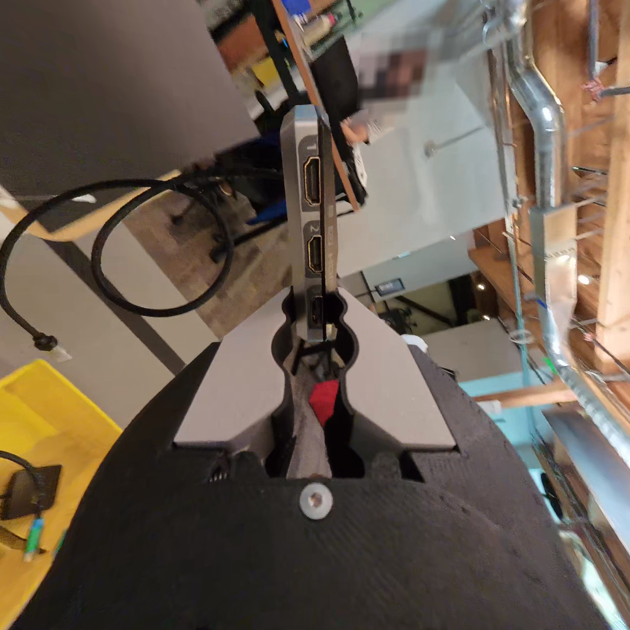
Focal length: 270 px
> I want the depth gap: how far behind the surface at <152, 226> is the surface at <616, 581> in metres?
It's 2.74 metres deeper.
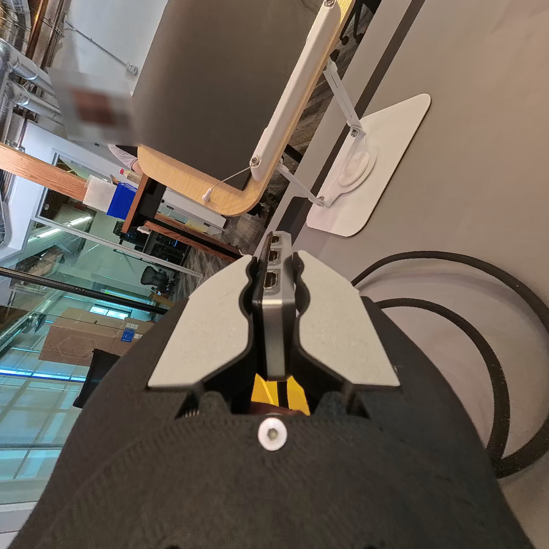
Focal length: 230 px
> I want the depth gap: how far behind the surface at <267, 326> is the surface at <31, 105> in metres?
It's 2.31 metres deeper.
